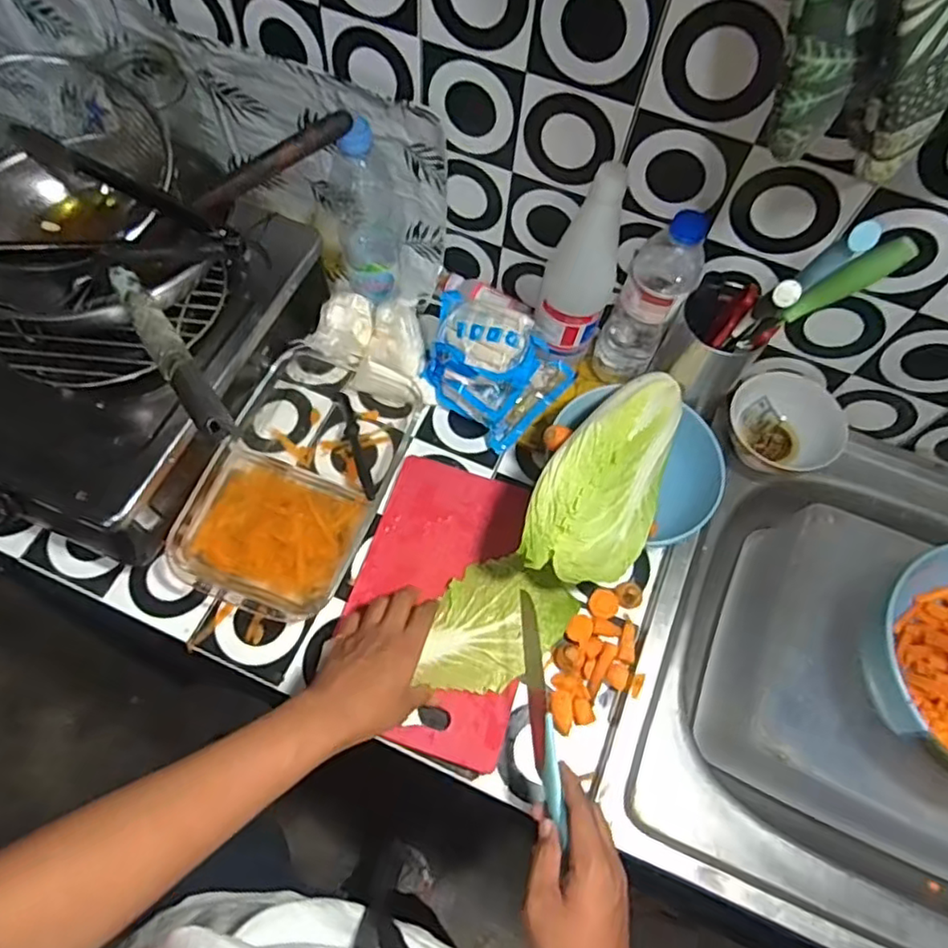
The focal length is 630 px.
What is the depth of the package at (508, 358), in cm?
70.5
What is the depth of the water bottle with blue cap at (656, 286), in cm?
65.6
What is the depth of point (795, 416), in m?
0.66
